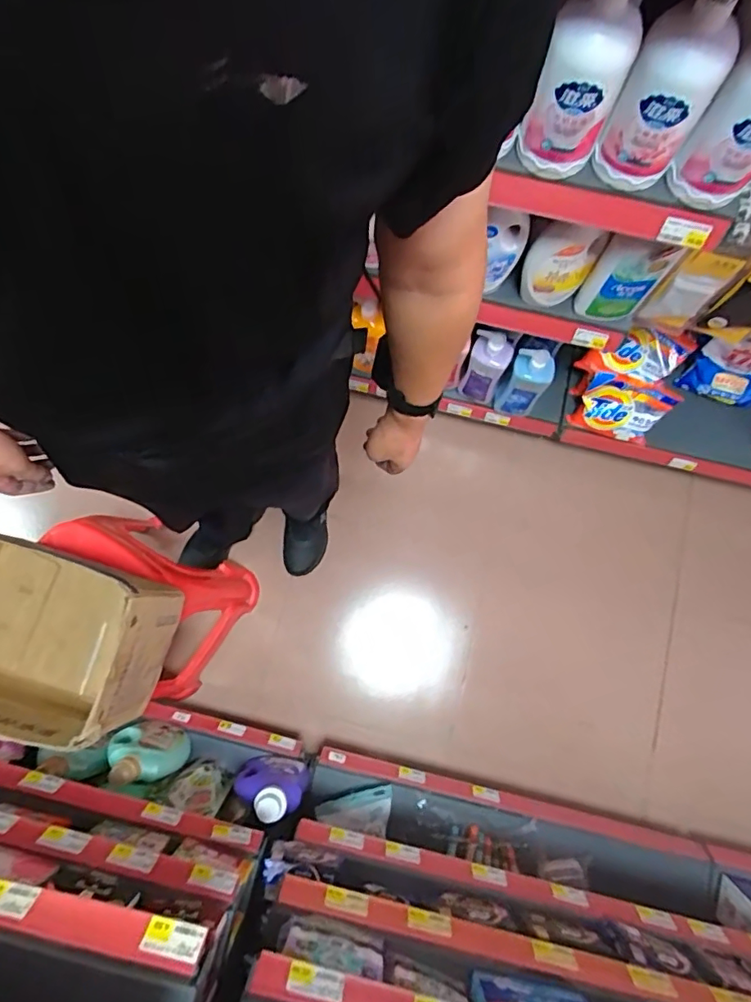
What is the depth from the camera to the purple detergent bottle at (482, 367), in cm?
121.1
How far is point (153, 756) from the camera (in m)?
1.052
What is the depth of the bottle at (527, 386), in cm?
122.5
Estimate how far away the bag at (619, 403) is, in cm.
128.8
